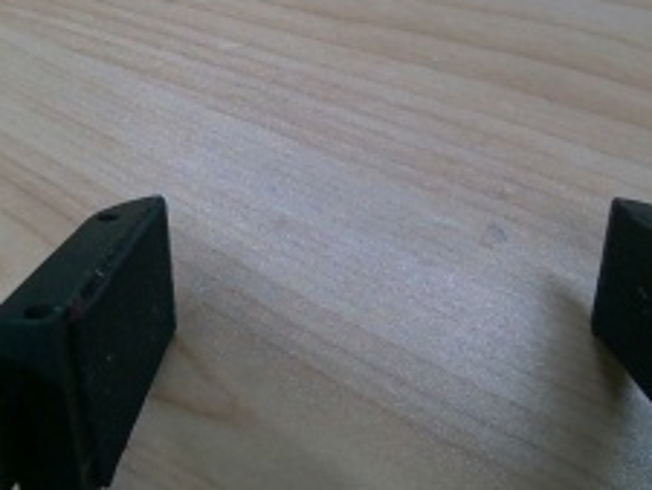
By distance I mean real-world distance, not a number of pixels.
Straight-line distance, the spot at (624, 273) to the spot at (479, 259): 29 millimetres.
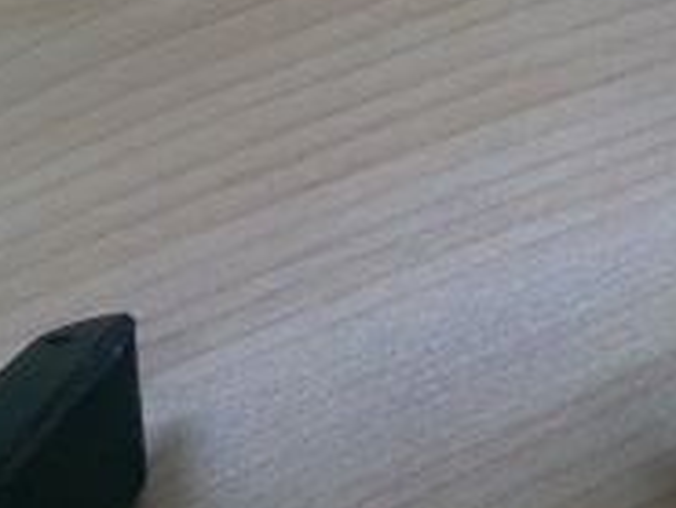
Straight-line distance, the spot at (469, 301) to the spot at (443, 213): 16 millimetres.
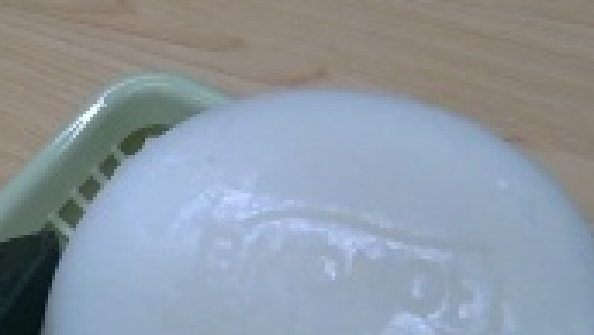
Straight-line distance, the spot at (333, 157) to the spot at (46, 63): 209 millimetres.
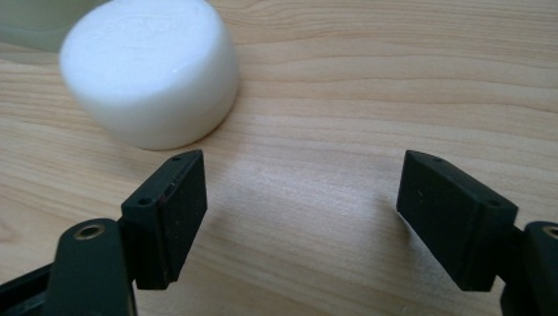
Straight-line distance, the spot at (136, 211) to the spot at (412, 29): 161 millimetres.
